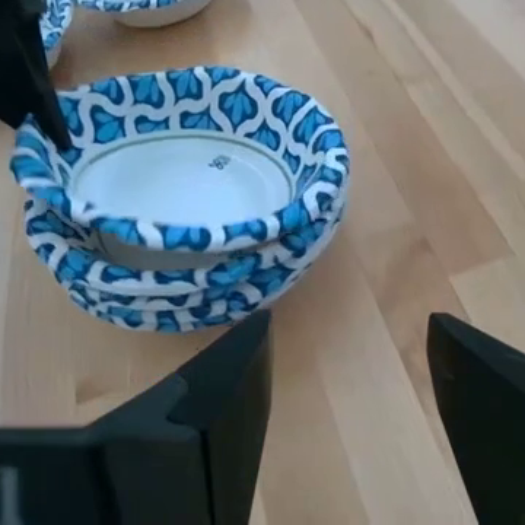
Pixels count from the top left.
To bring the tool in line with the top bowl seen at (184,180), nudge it left.
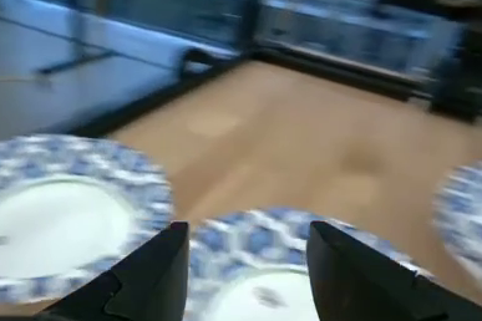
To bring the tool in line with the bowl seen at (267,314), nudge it right.
